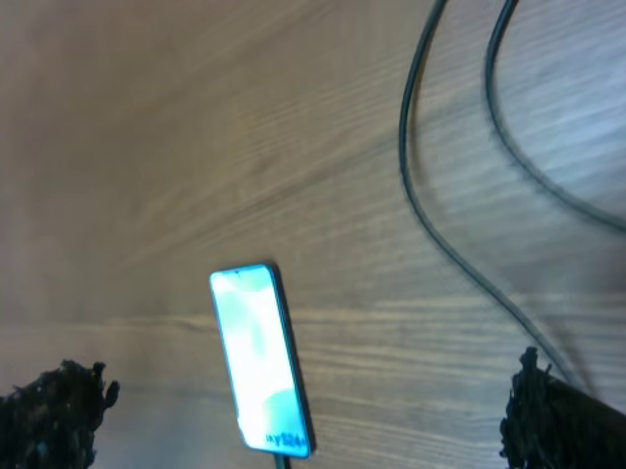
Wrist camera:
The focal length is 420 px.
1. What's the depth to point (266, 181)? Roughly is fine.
approx. 34 cm
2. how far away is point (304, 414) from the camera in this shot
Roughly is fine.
approx. 33 cm
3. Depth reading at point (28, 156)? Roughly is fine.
approx. 57 cm
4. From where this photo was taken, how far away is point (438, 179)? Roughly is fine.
approx. 26 cm
